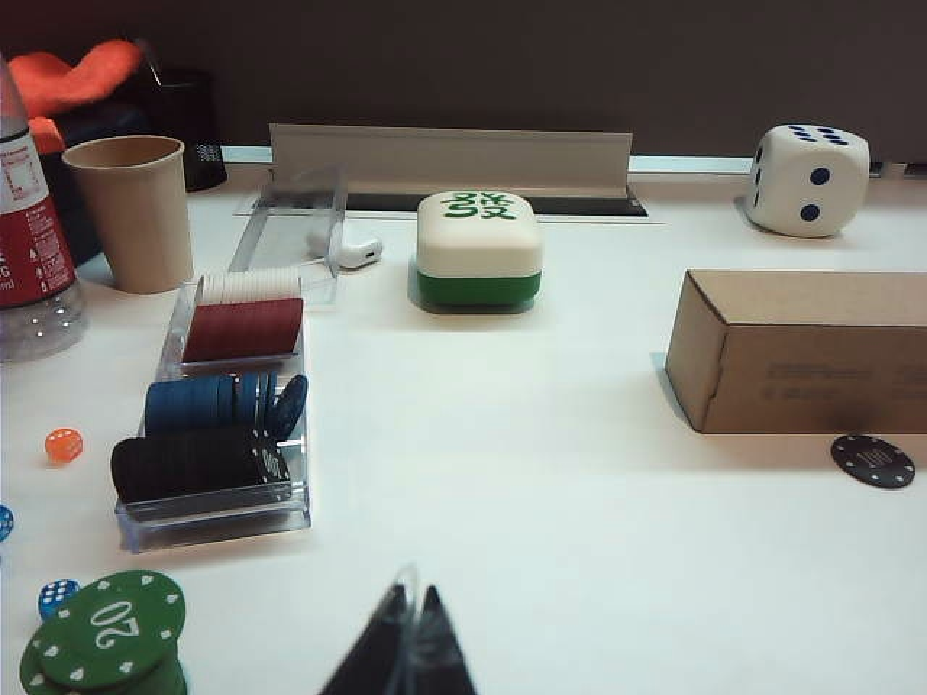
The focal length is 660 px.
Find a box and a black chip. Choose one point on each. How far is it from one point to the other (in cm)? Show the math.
Box: pixel (777, 351), depth ≈ 32.9 cm
Black chip: pixel (871, 459), depth ≈ 33.8 cm
Difference in the image plane ≈ 7.6 cm
Depth difference = 33.8 - 32.9 = 0.9 cm
Straight-line distance = sqrt(difference in the image plane^2 + depth difference^2) = sqrt(7.6^2 + 0.9^2) = 7.7 cm
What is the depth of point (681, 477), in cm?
32.5
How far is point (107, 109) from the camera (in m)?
0.551
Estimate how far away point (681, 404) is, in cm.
37.3
